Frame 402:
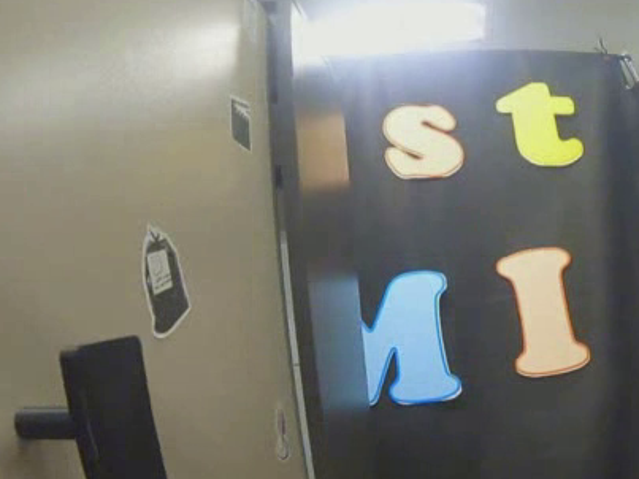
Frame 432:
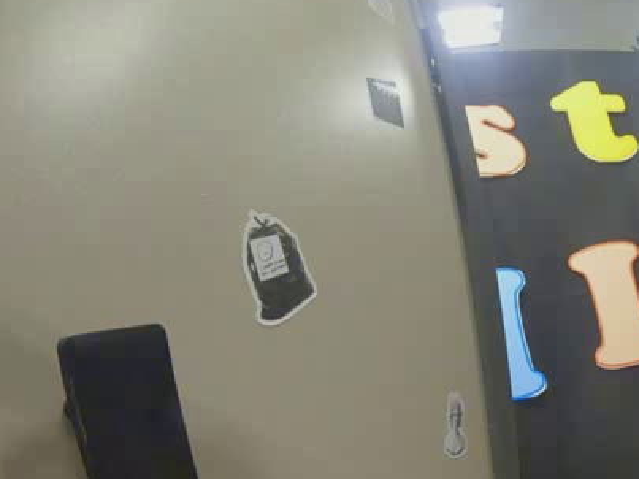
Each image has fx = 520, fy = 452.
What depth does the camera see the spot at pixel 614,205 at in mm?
Approx. 1002 mm.
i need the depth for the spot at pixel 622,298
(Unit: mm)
Approx. 931 mm.
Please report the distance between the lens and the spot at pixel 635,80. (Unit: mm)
Approx. 1102 mm.
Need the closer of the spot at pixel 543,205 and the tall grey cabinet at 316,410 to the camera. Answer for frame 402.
The tall grey cabinet at 316,410.
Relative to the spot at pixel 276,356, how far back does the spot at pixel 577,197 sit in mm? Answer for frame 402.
Approx. 644 mm.
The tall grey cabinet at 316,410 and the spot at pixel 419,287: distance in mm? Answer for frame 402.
Approx. 665 mm.
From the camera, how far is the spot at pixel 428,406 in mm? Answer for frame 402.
Approx. 970 mm.
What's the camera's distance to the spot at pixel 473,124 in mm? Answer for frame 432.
Approx. 1134 mm.
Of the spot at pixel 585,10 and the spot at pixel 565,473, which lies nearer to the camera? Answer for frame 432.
The spot at pixel 565,473.
